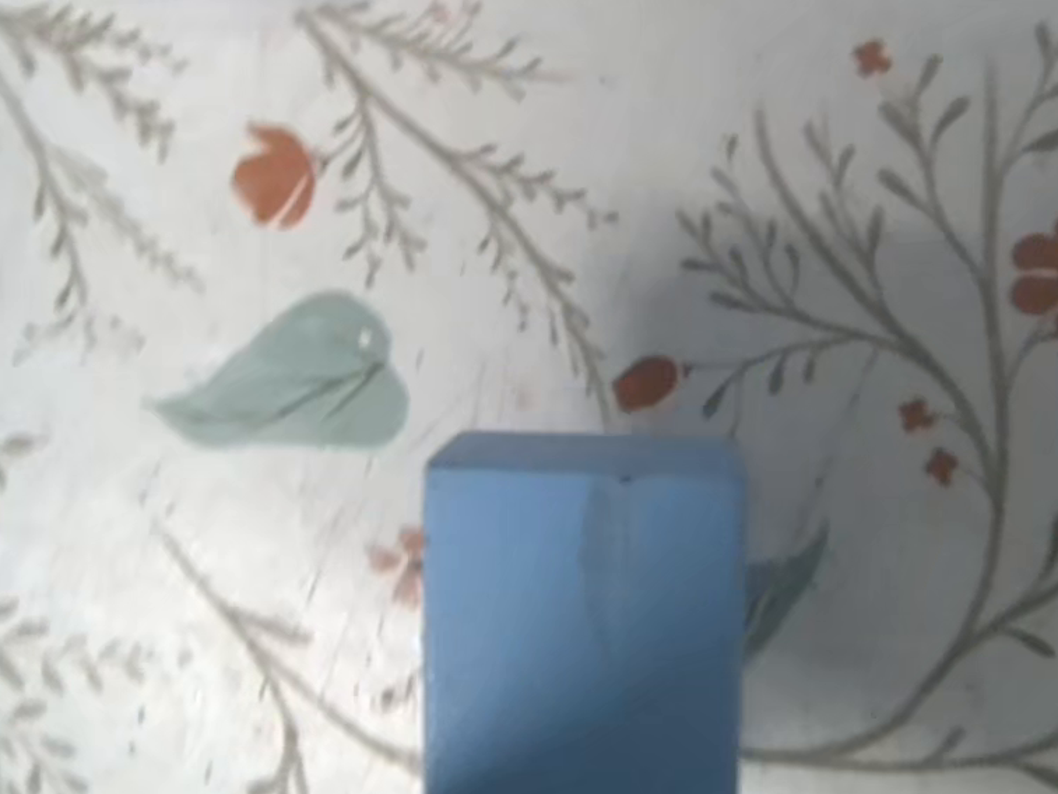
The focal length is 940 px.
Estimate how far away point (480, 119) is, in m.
0.12
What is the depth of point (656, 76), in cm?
11.4
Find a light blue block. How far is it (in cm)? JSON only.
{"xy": [579, 533], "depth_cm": 7.9}
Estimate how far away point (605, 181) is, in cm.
11.6
